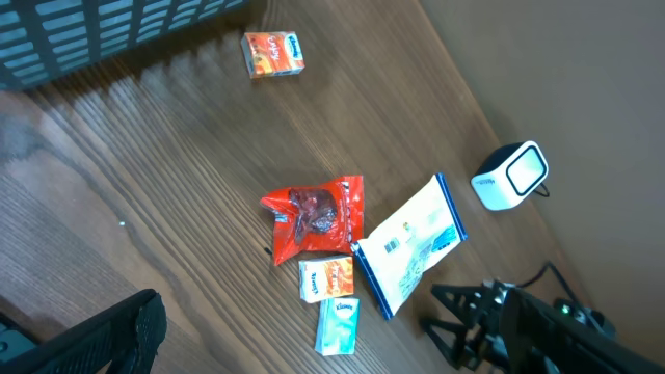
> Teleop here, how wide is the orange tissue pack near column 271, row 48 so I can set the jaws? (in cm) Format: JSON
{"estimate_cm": 7.5}
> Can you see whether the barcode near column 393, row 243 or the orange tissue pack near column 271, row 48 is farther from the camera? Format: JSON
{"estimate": "barcode"}
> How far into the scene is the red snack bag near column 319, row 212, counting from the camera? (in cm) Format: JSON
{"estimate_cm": 42.6}
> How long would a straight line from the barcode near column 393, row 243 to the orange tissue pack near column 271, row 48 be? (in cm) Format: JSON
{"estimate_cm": 32.4}
